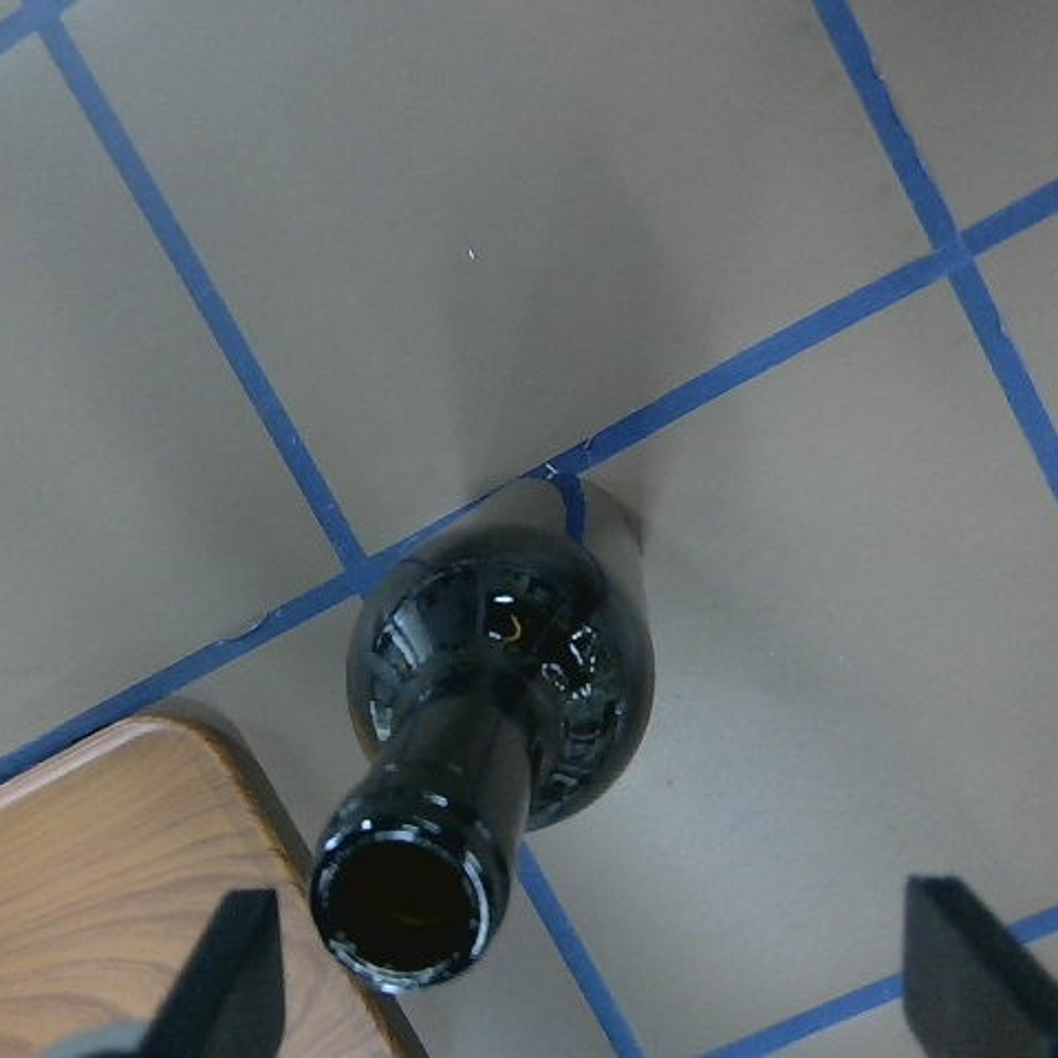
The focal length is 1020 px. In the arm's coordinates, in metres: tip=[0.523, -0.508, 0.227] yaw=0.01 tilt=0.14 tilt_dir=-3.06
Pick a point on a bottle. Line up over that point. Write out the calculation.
Bottle: at (501, 644)
Spot straight below the gripper: (607, 763)
Error right in the picture ≈ -0.022 m
Error up in the picture ≈ 0.029 m
Picture right, in the arm's axes = (cos(yaw), sin(yaw)) = (cos(0.01), sin(0.01)) = (1.000, 0.010)
Picture up, in the arm's axes = (-sin(yaw), cos(yaw)) = (-0.010, 1.000)
Move = error right × picture right + error up × picture up = -0.022 × (1.000, 0.010) + 0.029 × (-0.010, 1.000) = (-0.022, 0.029) m
New position = tip + move = (0.523, -0.508) + (-0.022, 0.029) = (0.501, -0.479) m
Distance to move = √((-0.022)² + 0.029²) = 0.036 m
Already lined up (within 0.02 m)? 0.036 ≥ 0.02, so no
